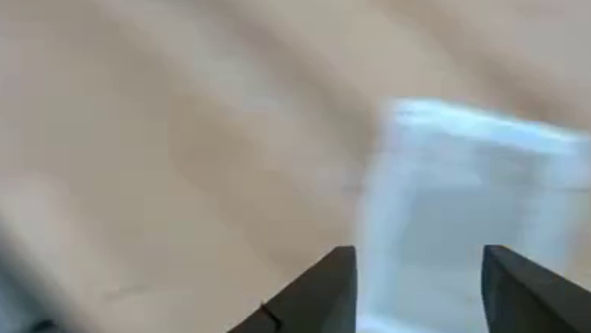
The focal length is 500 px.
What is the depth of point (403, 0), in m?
0.203
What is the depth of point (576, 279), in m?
0.186
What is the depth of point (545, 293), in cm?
7.9
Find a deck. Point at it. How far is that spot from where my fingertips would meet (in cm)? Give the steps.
Where the fingertips would meet: at (417, 266), depth ≈ 10.9 cm
Deck: at (468, 214), depth ≈ 19.5 cm
Ahead = object depth − fingertip depth = 19.5 − 10.9 = 8.6 cm
Right of the fingertips ≈ 2.8 cm
Down from the fingertips ≈ -0.5 cm
Straight-line distance = √(ahead² + right² + down²) = √(8.6² + 2.8² + (-0.5)²) = 9.1 cm
